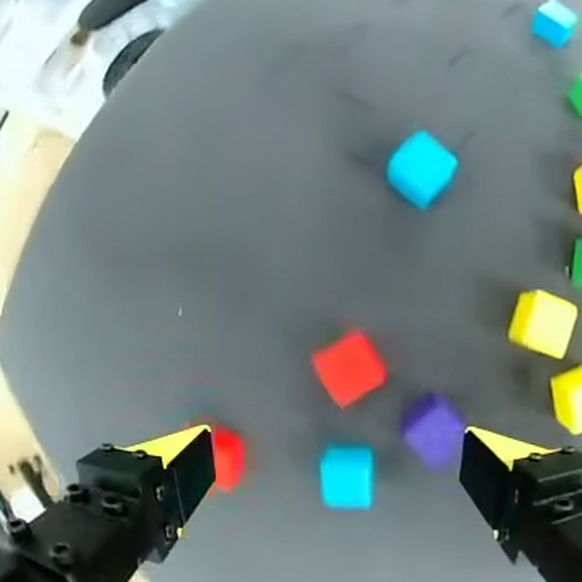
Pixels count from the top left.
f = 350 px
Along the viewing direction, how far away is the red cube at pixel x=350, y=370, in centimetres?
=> 19.3cm
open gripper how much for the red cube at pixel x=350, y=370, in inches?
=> 1.4in
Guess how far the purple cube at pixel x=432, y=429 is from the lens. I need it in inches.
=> 7.2in
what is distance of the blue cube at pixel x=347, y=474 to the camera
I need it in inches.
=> 7.0in
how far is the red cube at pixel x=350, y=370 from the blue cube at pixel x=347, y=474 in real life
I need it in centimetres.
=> 6.1cm
